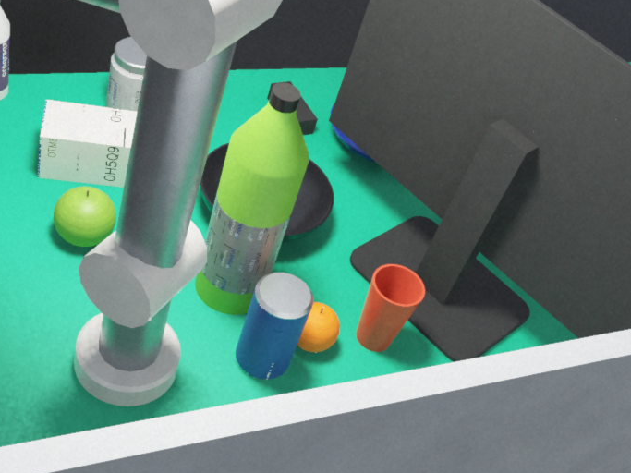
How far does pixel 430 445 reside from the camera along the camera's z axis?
626mm

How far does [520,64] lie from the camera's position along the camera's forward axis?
1.002 meters

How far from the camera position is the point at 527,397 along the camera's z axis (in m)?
0.626

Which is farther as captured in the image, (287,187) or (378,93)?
(378,93)

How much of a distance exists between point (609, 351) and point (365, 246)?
621 millimetres

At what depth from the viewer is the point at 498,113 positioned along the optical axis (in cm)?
104.7

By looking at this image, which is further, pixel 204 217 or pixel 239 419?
pixel 204 217

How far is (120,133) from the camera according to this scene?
1.170 metres

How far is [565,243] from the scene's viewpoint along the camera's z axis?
1.047m

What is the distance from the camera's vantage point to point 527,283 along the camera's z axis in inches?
43.68

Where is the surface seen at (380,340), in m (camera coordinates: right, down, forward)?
(0.079, 0.127, 1.101)

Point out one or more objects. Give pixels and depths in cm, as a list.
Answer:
- cup (385, 312): 105.9 cm
- bottle (253, 202): 97.0 cm
- monitor (513, 159): 102.3 cm
- box (85, 143): 114.5 cm

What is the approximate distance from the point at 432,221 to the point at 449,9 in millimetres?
357

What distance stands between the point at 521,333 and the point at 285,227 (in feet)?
1.265

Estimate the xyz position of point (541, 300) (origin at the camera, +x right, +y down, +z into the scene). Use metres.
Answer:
(0.278, 0.079, 1.104)

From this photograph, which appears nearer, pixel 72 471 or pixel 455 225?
pixel 72 471

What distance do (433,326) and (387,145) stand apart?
246 mm

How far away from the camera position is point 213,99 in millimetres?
722
